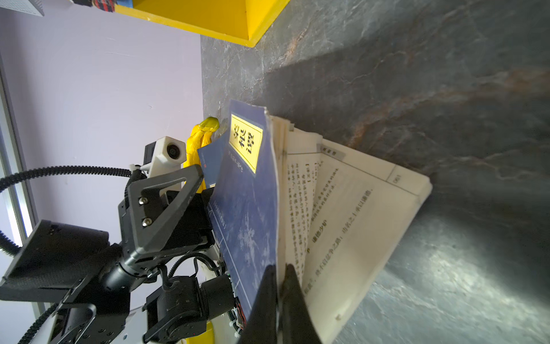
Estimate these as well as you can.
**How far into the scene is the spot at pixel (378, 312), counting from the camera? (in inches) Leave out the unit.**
5.4

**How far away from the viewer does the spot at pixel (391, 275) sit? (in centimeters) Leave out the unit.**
12.7

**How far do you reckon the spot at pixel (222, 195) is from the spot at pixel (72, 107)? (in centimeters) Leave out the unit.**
51.3

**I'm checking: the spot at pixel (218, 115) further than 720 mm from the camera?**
No

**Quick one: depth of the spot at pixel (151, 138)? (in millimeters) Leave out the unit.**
536

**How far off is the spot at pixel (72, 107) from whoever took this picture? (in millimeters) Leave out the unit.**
445

